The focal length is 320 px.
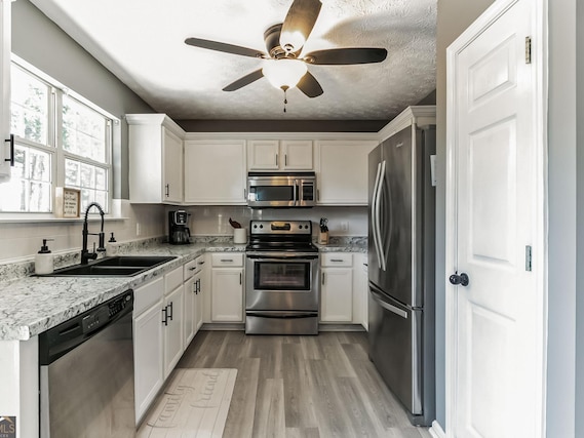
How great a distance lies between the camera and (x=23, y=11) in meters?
1.69

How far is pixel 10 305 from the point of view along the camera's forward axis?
113 cm

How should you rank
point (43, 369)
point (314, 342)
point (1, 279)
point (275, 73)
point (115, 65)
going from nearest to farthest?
point (43, 369)
point (1, 279)
point (275, 73)
point (115, 65)
point (314, 342)

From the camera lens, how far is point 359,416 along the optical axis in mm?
2033

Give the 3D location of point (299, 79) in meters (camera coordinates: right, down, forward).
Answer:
(0.04, -0.90, 2.07)

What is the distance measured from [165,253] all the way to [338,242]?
84.0 inches

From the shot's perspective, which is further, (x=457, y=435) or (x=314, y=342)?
(x=314, y=342)

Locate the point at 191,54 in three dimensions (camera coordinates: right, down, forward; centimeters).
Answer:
(-76, -123, 238)

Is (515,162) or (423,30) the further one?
(423,30)

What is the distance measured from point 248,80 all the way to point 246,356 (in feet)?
7.50

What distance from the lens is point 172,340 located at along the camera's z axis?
2358mm

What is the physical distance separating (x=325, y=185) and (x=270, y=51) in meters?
2.03

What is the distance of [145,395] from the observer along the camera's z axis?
1.84 metres

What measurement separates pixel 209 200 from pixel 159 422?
7.77 ft

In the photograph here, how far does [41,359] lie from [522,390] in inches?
64.6

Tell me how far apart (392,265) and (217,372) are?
1.60 m

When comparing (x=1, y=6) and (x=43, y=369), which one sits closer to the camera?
(x=43, y=369)

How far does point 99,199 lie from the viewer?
8.69ft

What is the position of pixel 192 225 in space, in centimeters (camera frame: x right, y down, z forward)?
(-129, 8, 408)

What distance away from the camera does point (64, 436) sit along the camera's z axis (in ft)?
3.43

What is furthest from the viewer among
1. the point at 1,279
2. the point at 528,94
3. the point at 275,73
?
the point at 275,73

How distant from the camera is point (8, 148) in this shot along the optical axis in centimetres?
124

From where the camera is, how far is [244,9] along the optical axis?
190 centimetres
